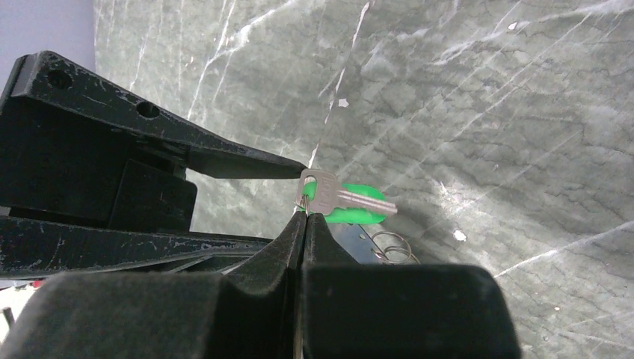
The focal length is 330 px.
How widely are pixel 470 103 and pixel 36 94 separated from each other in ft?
0.626

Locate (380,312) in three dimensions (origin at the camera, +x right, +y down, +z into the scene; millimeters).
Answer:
(5, 13, 31)

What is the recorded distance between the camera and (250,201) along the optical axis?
0.315 meters

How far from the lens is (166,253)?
5.52 inches

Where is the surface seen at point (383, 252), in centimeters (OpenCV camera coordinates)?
(4.2, 5.1, 22.1)

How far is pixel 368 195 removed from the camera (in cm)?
17.5

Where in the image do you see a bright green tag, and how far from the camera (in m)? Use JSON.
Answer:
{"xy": [363, 217], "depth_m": 0.170}

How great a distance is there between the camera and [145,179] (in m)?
0.170

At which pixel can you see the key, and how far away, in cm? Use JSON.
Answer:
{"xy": [323, 191], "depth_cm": 16.4}

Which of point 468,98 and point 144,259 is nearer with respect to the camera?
point 144,259

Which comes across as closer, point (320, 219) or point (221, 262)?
point (320, 219)

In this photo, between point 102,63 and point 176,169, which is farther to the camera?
point 102,63

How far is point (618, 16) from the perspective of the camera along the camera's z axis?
12.6cm

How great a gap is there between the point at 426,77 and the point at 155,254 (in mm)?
163

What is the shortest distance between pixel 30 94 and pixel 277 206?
0.627 feet

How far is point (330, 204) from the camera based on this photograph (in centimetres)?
16.5

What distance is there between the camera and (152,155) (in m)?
0.168

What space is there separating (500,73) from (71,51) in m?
0.649

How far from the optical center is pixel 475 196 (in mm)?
174
